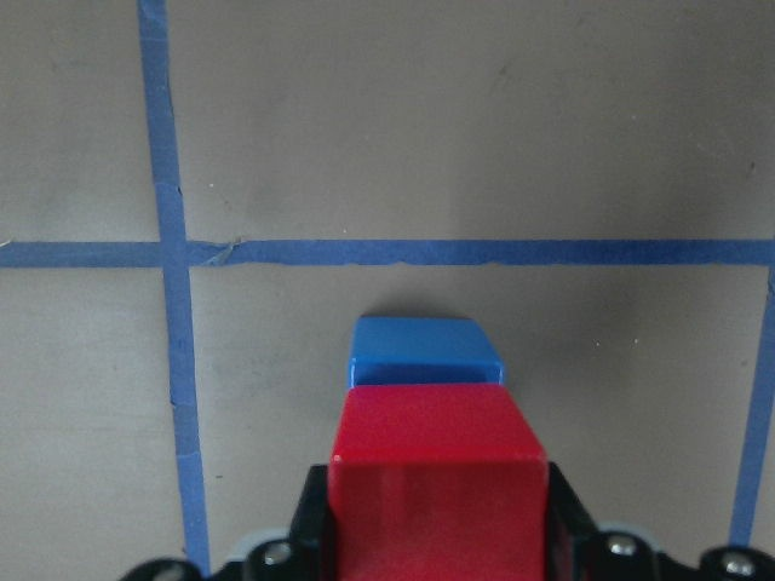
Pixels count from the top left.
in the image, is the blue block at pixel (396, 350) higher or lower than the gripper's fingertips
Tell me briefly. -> In the image, the blue block at pixel (396, 350) appears higher than the gripper's fingertips.
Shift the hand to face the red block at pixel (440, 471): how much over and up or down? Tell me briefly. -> Just 0.0 cm to the right and 1.8 cm up.
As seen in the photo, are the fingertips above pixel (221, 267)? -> No.
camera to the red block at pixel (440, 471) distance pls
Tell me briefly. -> Looks like 13.3 cm.
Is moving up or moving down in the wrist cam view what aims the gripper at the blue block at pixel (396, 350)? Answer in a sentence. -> The gripper should go up.
